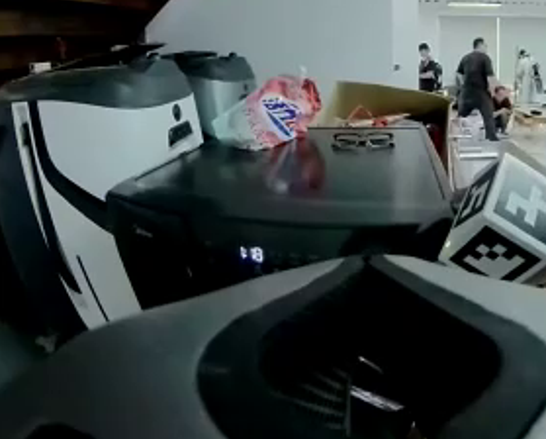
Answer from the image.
<question>Tell me the distance from the camera to point (376, 46).</question>
<answer>1.44 m</answer>
<question>Which has the larger distance to the camera, point (364, 67) or point (263, 146)?</question>
<answer>Point (364, 67)</answer>
<question>Let me know the depth of point (443, 32).</question>
<answer>3.43 m</answer>
<question>How much distance separates the camera from point (521, 122)?</question>
<answer>3.43 m</answer>
<question>What distance separates point (364, 67) from point (521, 122)?</question>
<answer>3.88 m</answer>
<question>Give the depth of point (388, 59) relative to the camera.</question>
<answer>1.47 m</answer>
